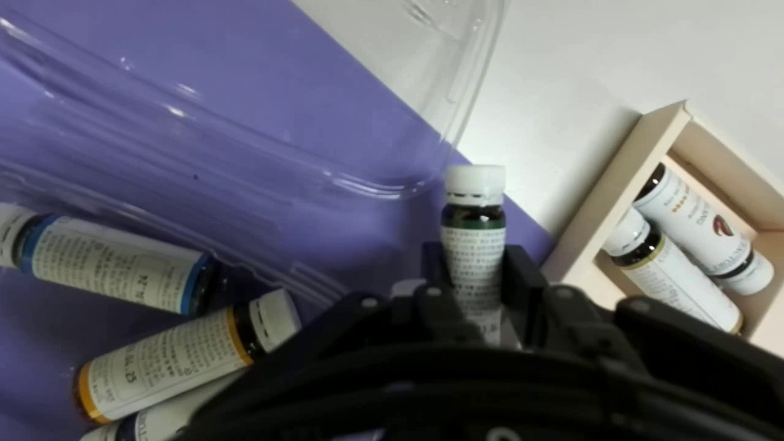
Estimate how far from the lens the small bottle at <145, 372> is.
That's 158 millimeters.
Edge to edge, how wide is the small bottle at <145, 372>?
I'd estimate 23 millimeters.
